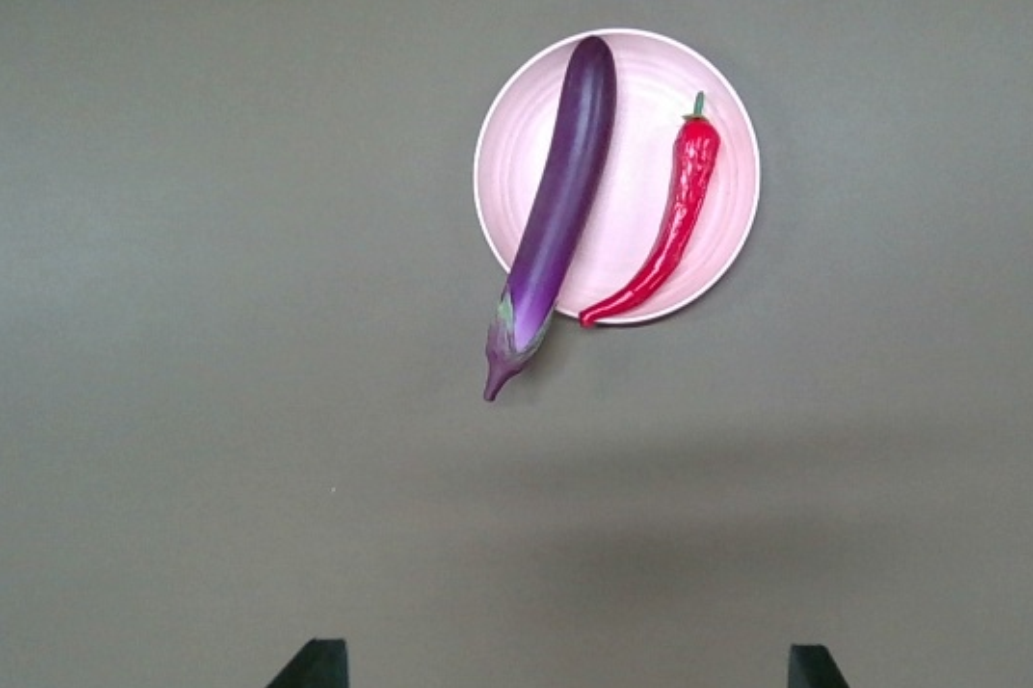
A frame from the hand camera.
<question>What is the length of the eggplant at its widest or tallest, whichever is longer, in m? A rough figure will do. Use a full sentence.</question>
<answer>The maximum extent of the eggplant is roughly 0.23 meters.</answer>
<question>Let's figure out how wide the eggplant is. Report lengths in m. A rough figure will do. Use a full sentence.</question>
<answer>The eggplant measures 0.04 meters across.</answer>
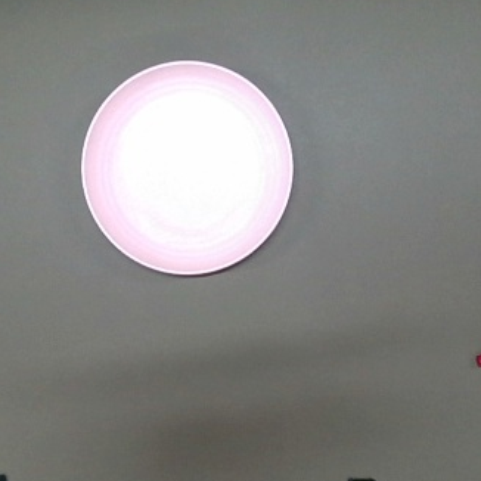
<question>Let's figure out how wide the pink plate is. Report lengths in m. A rough figure will do. Use a full sentence.</question>
<answer>The pink plate measures 0.20 meters across.</answer>
